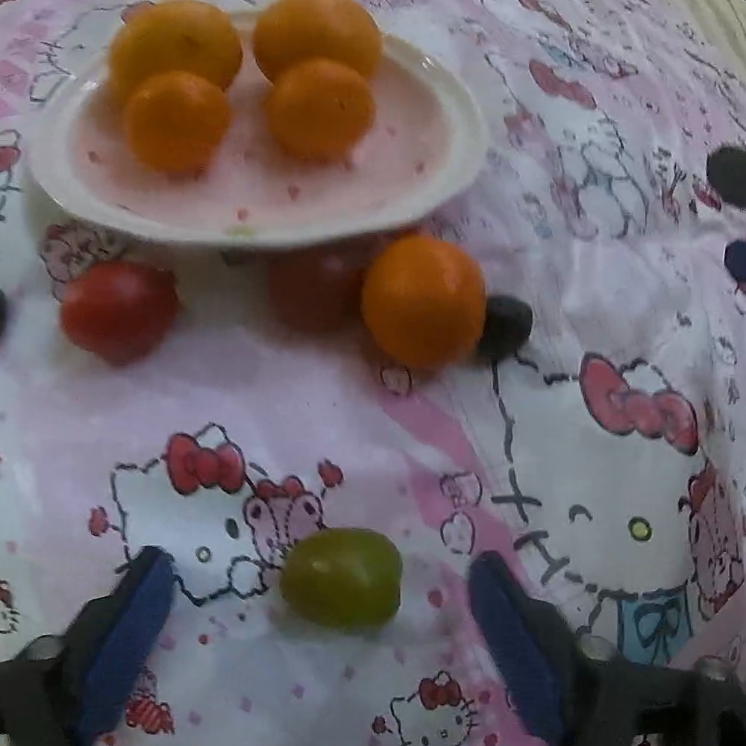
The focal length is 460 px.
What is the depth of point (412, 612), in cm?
12.6
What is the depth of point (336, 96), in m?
0.146
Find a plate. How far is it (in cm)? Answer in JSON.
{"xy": [436, 187], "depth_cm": 14.7}
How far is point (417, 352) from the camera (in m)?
0.134
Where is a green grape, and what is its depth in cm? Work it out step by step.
Position in the image: (341, 579)
Opposite edges: (278, 580), (401, 580)
Apparent span = 401 − 278 = 123 px
True span ≈ 3.2 cm
Depth = focal length × true span ÷ apparent span = 460 × 3.2 ÷ 123 = 12.0 cm
